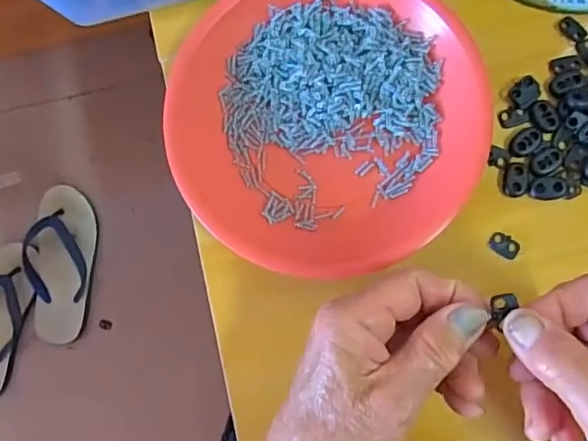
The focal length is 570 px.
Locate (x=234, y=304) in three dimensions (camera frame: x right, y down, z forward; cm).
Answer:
(-3.8, 5.4, 36.2)

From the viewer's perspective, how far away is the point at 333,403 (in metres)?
0.25

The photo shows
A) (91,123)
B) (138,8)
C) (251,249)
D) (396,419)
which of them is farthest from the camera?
(91,123)

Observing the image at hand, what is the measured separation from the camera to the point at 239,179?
14.45 inches

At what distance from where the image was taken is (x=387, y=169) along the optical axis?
0.36 m

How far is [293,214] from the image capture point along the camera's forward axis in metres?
0.36

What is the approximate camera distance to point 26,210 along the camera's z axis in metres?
0.94

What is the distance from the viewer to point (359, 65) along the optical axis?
1.177ft

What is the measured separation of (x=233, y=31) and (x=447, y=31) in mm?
135

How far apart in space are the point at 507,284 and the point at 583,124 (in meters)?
0.11

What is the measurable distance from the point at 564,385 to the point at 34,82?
91.9 cm

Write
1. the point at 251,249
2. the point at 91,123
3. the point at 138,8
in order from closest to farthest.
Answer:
the point at 251,249
the point at 138,8
the point at 91,123

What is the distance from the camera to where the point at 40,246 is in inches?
34.35

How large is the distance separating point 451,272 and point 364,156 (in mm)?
92

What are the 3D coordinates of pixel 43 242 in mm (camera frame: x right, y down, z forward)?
(-384, 33, 877)

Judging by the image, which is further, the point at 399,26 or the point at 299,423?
the point at 399,26

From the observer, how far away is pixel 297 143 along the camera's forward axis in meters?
0.36

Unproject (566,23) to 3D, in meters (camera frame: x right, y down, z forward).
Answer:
(0.176, -0.128, 0.362)

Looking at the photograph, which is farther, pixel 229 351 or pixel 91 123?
pixel 91 123

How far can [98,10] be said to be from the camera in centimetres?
38.4

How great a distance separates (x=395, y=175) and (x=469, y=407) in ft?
0.49

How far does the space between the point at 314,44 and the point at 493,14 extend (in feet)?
0.40

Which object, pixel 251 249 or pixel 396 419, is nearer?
pixel 396 419
